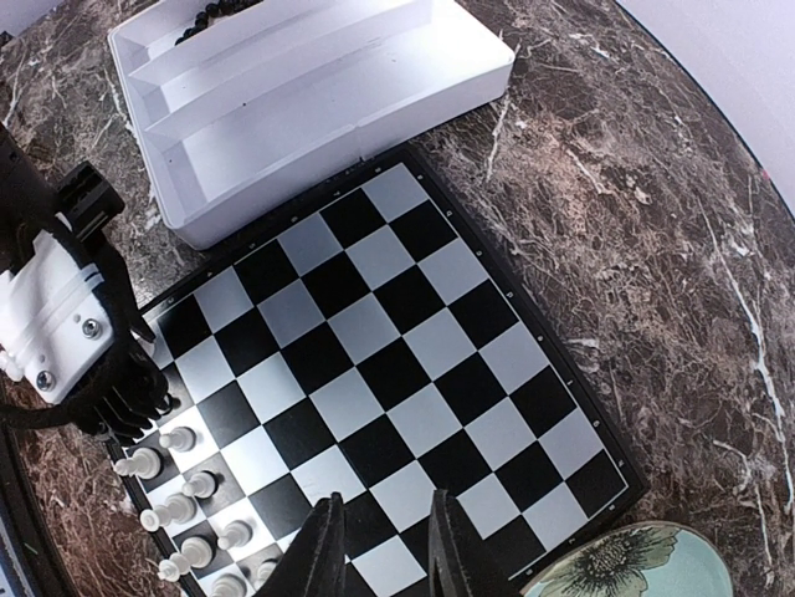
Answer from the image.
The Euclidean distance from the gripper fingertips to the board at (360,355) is 15.0 cm.
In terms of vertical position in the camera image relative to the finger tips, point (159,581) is further down.
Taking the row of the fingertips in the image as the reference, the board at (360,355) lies above it.
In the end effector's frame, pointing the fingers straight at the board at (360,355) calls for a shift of 1.5 cm left and 4.5 cm down.
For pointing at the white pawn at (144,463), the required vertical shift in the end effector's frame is down.
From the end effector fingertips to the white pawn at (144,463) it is 19.3 cm.
